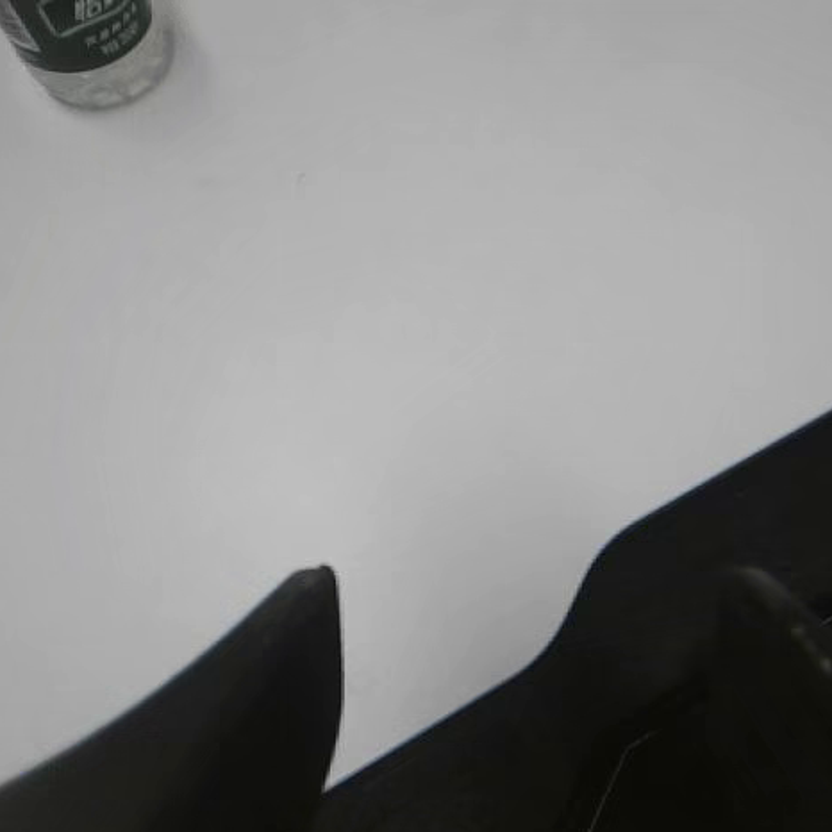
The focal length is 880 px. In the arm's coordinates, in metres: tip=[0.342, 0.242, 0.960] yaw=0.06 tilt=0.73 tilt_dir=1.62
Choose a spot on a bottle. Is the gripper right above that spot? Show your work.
Bottle: at (99, 54)
Going straight down, the gripper lands at: (506, 702)
Offset right in the picture ≈ -0.167 m
Offset up in the picture ≈ 0.244 m
Picture right, in the arm's axes = (cos(yaw), sin(yaw)) = (cos(0.06), sin(0.06)) = (0.998, 0.060)
Picture up, in the arm's axes = (-sin(yaw), cos(yaw)) = (-0.060, 0.998)
Move = offset right * picture right + offset up * picture up = -0.167 * (0.998, 0.060) + 0.244 * (-0.060, 0.998) = (-0.181, 0.233) m
Target = tip + move = (0.342, 0.242) + (-0.181, 0.233) = (0.161, 0.475) m
Length of the move = sqrt((-0.181)^2 + 0.233^2) = 0.295 m
Lined up (within 0.02 m)? 0.295 >= 0.02, so no
